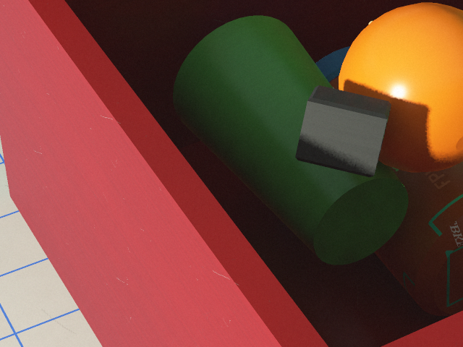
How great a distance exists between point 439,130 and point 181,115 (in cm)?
14.6

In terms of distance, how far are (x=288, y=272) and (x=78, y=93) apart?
0.180 meters

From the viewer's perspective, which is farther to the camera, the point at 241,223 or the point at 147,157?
the point at 241,223

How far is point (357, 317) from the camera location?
2.200 feet

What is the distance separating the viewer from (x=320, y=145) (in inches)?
21.82

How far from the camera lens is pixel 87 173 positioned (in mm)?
581

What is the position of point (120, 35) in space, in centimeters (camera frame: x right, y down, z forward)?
(-5.3, -6.6, 68.8)

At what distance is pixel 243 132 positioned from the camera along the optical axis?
633mm

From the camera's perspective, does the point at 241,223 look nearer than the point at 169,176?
No

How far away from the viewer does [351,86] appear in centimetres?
58.7

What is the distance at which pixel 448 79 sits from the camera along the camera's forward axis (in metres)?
0.569

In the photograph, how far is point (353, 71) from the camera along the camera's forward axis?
58.7 centimetres

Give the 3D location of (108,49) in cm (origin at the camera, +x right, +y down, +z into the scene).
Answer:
(-5.9, -5.9, 68.9)

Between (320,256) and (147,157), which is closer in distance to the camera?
(147,157)

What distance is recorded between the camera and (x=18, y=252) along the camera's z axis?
707mm

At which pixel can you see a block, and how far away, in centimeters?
(343, 131), 55.1 centimeters

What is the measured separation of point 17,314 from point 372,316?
0.165m

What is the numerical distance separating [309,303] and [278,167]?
8.9 centimetres
